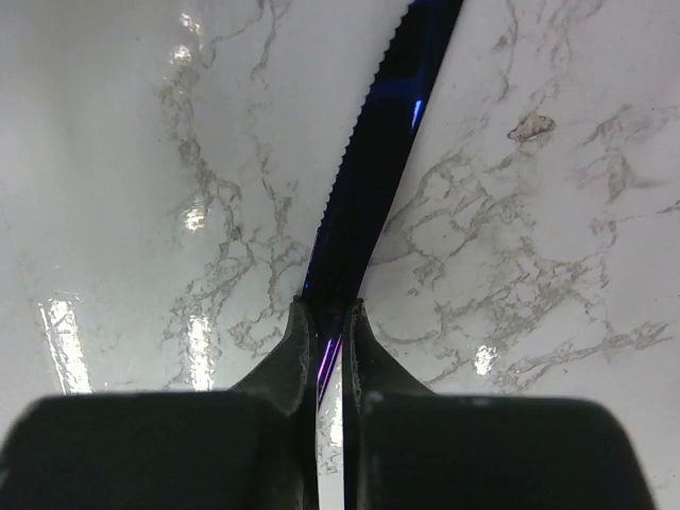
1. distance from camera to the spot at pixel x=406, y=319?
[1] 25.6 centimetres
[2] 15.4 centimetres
2
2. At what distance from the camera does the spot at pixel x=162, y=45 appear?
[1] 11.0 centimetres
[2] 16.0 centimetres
1
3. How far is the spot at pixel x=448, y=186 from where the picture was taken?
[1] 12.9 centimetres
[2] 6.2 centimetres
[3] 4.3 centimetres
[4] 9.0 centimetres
1
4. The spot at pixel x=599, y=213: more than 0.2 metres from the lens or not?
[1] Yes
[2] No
2
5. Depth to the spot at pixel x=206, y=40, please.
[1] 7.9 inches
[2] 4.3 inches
2
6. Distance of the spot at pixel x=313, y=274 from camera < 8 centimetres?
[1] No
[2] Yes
1
